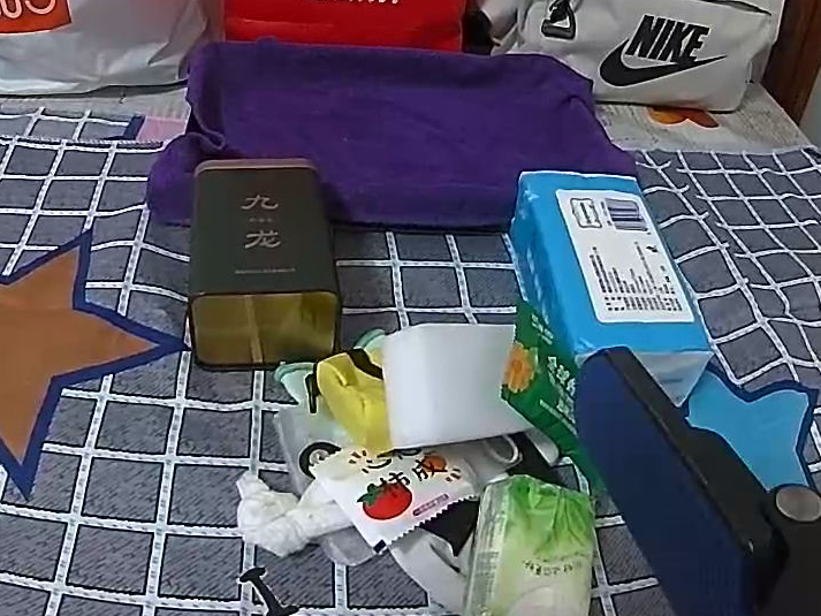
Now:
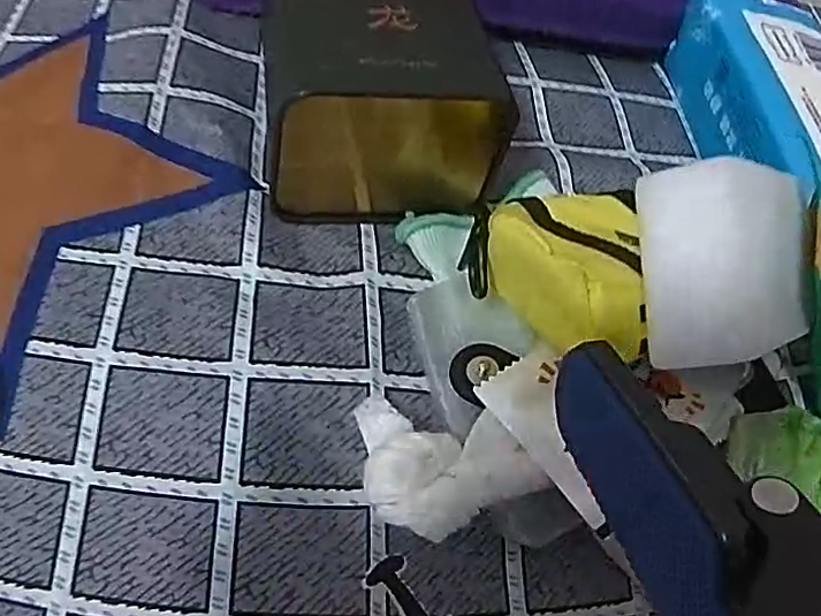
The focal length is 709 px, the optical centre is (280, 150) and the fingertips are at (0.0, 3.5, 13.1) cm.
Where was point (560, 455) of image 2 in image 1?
[357, 507]
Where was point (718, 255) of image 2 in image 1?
[430, 387]
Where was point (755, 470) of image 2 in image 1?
[490, 519]
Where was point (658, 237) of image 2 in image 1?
[395, 376]
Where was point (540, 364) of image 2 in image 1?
[351, 452]
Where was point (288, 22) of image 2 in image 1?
[199, 247]
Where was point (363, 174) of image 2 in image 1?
[258, 338]
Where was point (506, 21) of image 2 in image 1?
[376, 219]
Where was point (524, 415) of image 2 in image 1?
[338, 483]
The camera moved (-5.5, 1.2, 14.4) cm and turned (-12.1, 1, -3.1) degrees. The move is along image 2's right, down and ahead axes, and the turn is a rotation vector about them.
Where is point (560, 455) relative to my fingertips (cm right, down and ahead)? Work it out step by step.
In image 1: (357, 507)
Lens distortion: too large to triangulate
Depth by eye ≈ 17.0 cm
Right of the camera ≈ 7.6 cm
Down from the camera ≈ 8.3 cm
From the fingertips = (right, down, depth) - fingertips = (7.6, 8.3, 17.0) - (0.0, 3.5, 13.1) = (7.6, 4.8, 3.9) cm
Between the fingers? no
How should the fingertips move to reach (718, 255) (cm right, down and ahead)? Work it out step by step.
In image 1: (430, 387)
Lens distortion: too large to triangulate
Depth by eye ≈ 14.6 cm
Right of the camera ≈ 10.6 cm
Down from the camera ≈ 2.5 cm
From the fingertips = (right, down, depth) - fingertips = (10.6, 2.5, 14.6) - (0.0, 3.5, 13.1) = (10.6, -1.0, 1.5) cm
Between the fingers? no
